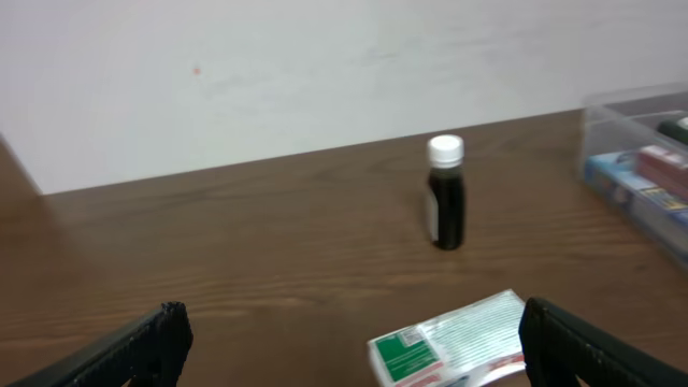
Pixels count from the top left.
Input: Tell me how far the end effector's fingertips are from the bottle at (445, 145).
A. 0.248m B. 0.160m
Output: A
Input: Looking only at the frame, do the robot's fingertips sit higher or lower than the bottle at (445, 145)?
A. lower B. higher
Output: A
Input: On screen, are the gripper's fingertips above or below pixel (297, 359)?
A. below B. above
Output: B
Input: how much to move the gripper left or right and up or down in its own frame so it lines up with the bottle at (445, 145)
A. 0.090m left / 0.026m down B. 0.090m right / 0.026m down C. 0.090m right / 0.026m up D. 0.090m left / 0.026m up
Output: B
